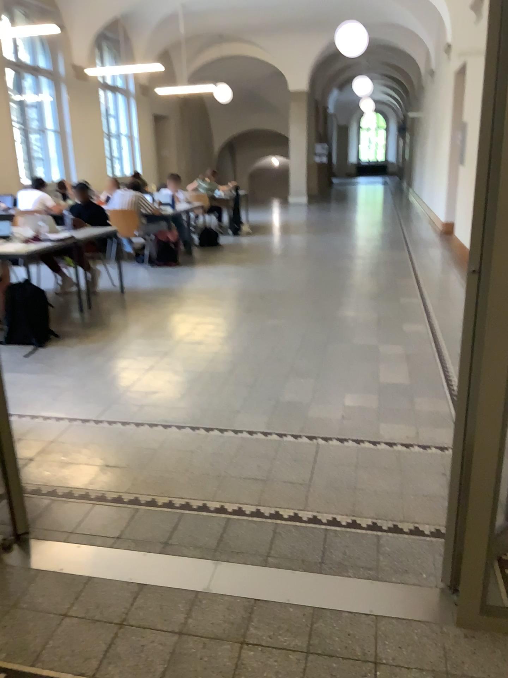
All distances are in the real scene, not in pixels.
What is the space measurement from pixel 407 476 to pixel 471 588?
888 mm

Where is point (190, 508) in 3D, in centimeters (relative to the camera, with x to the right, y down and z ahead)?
(-27, 76, 243)

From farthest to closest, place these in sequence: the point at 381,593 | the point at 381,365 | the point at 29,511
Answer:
the point at 381,365, the point at 29,511, the point at 381,593

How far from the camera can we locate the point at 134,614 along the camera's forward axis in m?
1.85

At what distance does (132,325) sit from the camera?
4934 mm

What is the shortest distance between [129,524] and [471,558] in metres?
1.35

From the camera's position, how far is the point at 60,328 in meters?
4.88

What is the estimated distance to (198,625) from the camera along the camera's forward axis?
1.81 m

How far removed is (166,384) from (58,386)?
723 mm

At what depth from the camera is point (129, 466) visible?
2.79 metres

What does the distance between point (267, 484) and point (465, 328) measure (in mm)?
1338

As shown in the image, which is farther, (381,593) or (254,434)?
(254,434)

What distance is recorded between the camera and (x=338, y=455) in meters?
2.85

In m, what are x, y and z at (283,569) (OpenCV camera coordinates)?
(0.11, 0.86, 2.04)

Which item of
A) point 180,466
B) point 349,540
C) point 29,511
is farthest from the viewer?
point 180,466

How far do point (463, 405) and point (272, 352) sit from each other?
2.62 meters

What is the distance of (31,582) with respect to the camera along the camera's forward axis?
2035 mm

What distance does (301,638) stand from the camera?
5.79ft

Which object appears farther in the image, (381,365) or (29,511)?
(381,365)

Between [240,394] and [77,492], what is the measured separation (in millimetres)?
1316

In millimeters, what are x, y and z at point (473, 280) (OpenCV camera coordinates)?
(606, -139, 1549)

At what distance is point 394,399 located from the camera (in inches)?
136
